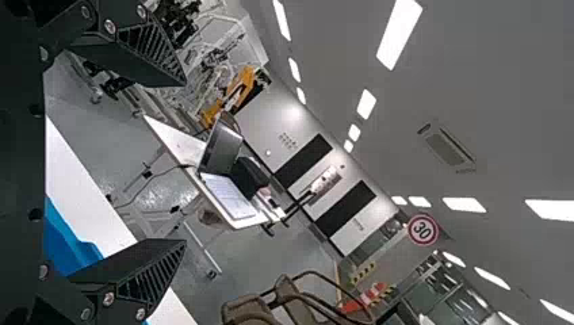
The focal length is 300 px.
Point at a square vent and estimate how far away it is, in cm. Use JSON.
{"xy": [447, 148], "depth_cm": 391.0}
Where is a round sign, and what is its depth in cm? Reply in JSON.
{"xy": [423, 226], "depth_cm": 450.0}
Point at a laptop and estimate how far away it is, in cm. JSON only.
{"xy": [226, 140], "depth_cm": 130.3}
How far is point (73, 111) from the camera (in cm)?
226.5
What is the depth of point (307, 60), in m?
6.133
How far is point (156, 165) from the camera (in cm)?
286.3
